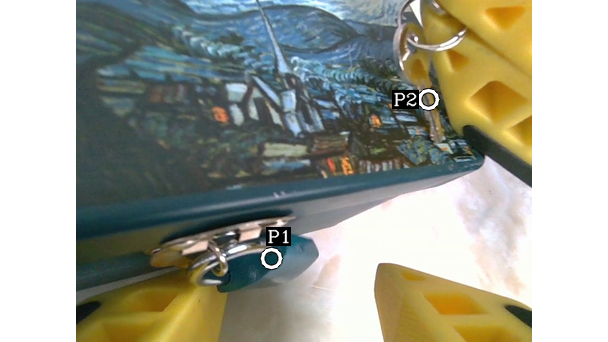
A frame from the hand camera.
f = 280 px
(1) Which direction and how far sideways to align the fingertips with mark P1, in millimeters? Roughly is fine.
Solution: Left 7 millimetres
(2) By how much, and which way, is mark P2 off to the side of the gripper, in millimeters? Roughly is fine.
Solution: Right 34 millimetres
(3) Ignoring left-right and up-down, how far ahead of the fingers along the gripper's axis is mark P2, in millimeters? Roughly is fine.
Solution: 8 millimetres
